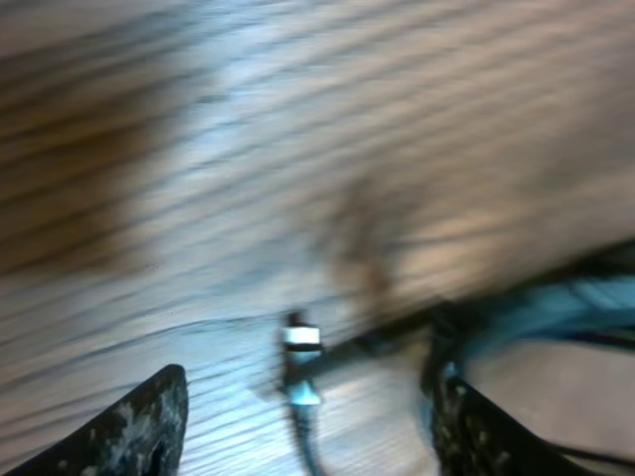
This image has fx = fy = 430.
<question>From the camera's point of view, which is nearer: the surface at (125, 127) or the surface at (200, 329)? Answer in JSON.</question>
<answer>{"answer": "surface at (125, 127)"}</answer>
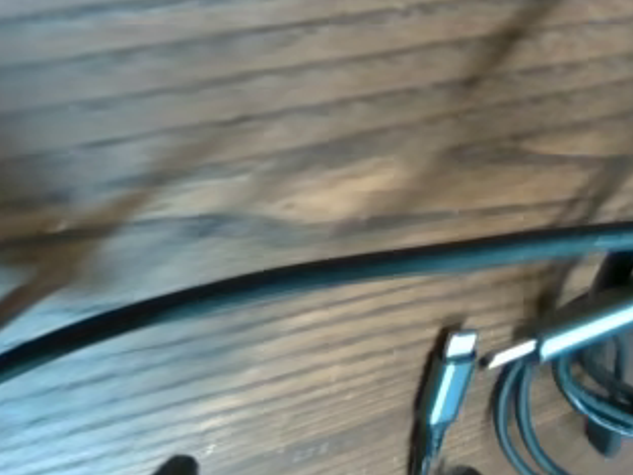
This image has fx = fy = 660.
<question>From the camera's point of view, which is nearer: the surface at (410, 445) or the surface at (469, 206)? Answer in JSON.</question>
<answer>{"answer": "surface at (469, 206)"}</answer>
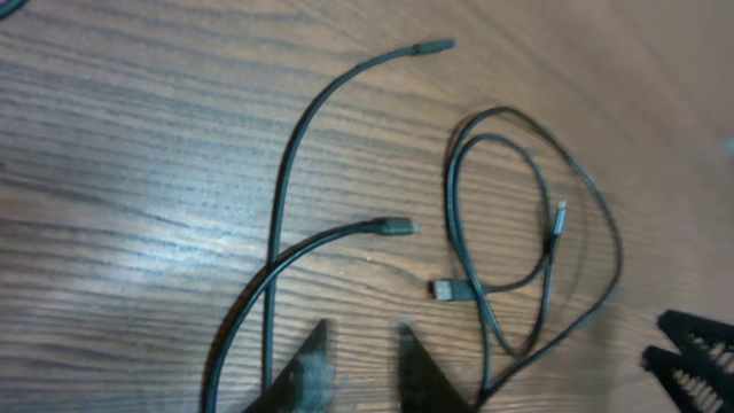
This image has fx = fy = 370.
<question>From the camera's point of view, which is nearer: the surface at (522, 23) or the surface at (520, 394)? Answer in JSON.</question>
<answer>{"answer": "surface at (520, 394)"}</answer>
